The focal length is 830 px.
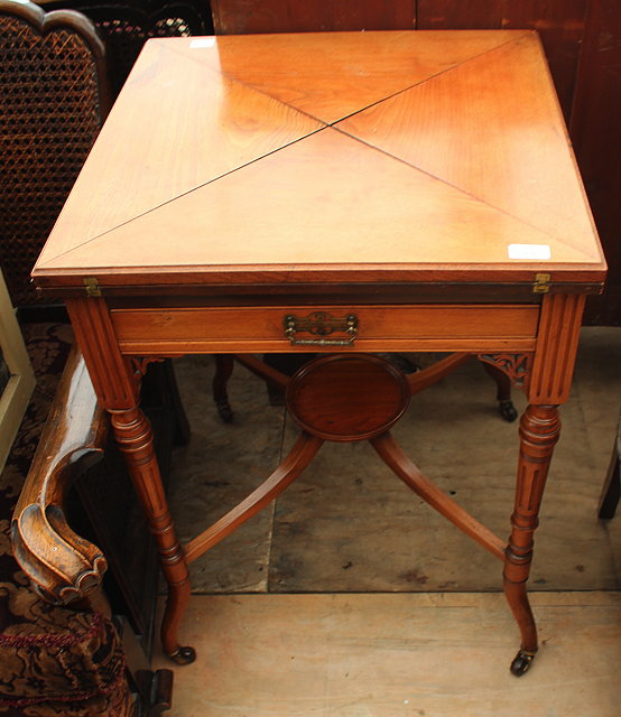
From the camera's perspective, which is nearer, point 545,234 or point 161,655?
point 545,234

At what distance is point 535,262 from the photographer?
1063mm

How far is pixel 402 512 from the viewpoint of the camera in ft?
6.15

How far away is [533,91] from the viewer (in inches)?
54.7

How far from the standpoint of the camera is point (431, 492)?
62.3 inches

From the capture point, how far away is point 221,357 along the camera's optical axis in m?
2.00

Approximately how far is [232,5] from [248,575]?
1168 mm

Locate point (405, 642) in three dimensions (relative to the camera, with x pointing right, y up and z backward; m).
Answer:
(0.19, -0.56, -1.65)

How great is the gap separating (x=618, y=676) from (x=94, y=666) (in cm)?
100

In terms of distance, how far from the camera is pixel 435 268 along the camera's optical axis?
1.07 metres

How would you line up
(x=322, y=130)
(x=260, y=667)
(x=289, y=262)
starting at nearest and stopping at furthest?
(x=289, y=262) → (x=322, y=130) → (x=260, y=667)

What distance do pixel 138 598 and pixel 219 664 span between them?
21cm

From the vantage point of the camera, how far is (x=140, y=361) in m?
1.27

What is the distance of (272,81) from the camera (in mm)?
1476

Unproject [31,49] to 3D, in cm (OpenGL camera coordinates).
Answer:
(-50, 55, -149)

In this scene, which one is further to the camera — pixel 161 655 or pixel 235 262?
pixel 161 655

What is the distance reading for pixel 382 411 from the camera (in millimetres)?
1545

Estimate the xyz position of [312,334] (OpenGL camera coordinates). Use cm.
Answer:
(0, 3, -119)

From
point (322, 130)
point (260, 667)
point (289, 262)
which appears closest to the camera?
point (289, 262)

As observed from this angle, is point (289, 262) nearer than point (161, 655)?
Yes

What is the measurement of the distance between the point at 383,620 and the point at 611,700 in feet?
1.46

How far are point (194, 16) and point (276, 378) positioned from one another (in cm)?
80

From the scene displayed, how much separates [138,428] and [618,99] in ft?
3.82
